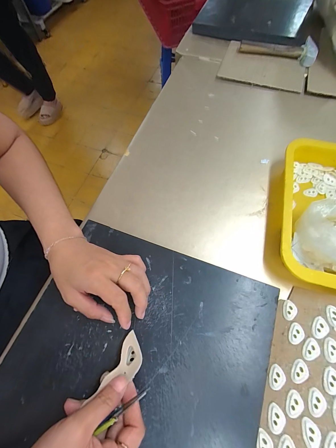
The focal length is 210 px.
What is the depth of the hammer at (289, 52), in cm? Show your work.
Edges: (241, 41), (316, 58)
Real size across the view ≈ 20.1 cm
Apparent size = √((316 - 241)² + (58 - 41)²) = 77 px
Depth = focal length × real size / apparent size = 210 × 20.1 / 77 = 54.8 cm
